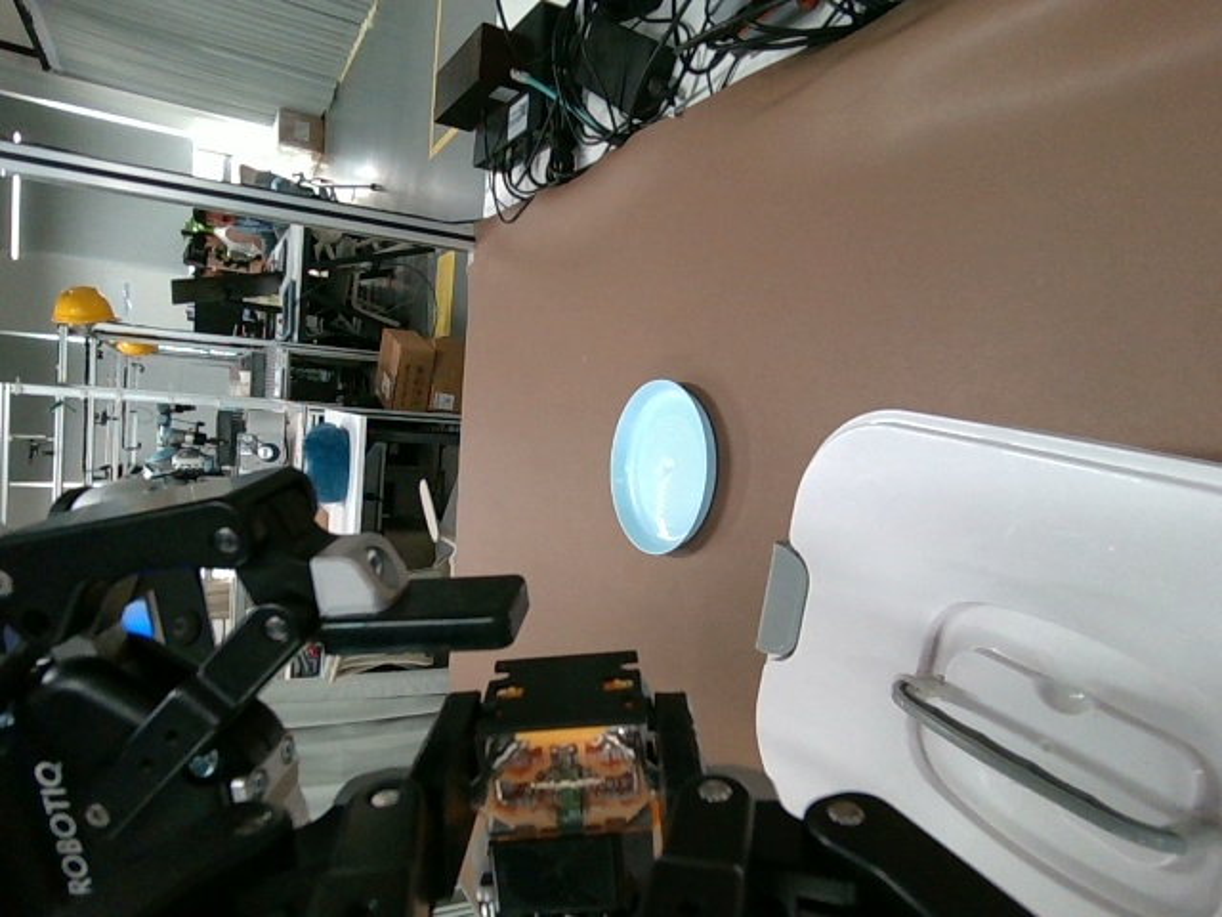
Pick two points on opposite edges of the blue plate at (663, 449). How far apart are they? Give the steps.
Physical size ≈ 17.9 cm
Edges: (663, 381), (663, 553)
Size in pixels = 553 − 381 = 172 px
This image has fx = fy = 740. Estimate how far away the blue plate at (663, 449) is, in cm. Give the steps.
Depth = focal length × physical size ÷ size in pixels = 740 × 17.9 ÷ 172 = 77.0 cm
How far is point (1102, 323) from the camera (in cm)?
42.0
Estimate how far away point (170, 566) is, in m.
0.16
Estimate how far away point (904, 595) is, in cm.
35.2
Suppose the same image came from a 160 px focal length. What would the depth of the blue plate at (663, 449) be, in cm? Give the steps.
Depth = focal length × physical size ÷ size in pixels = 160 × 17.9 ÷ 172 = 16.7 cm
